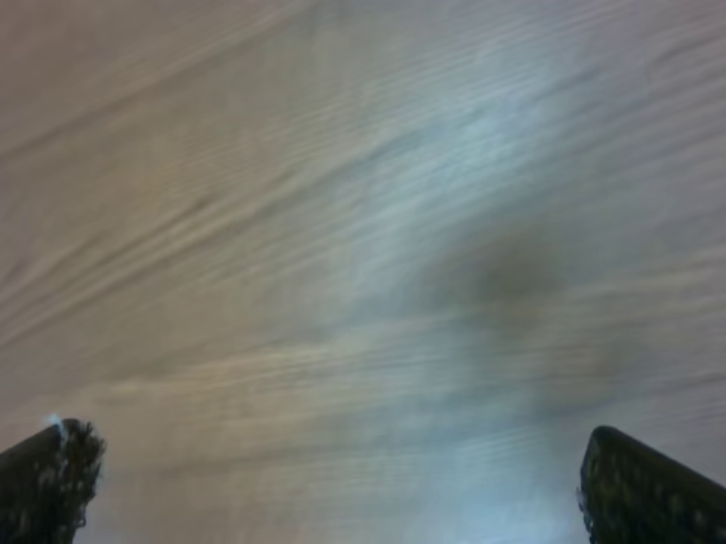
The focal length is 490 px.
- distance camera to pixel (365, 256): 0.334 metres
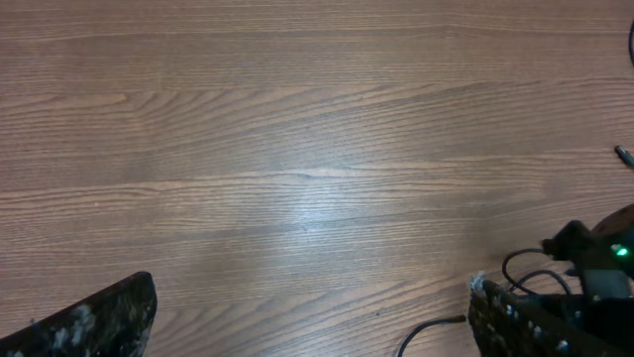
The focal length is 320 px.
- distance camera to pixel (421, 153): 0.472 metres
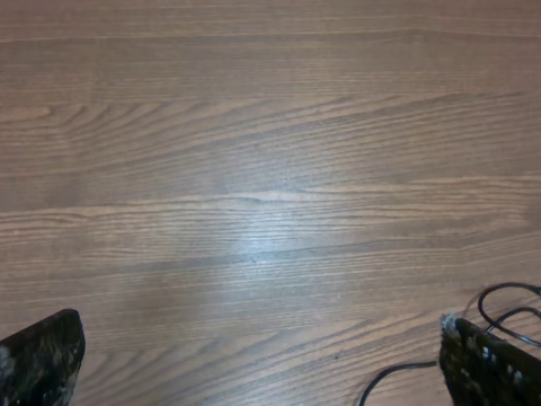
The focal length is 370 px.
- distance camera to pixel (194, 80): 0.461 metres
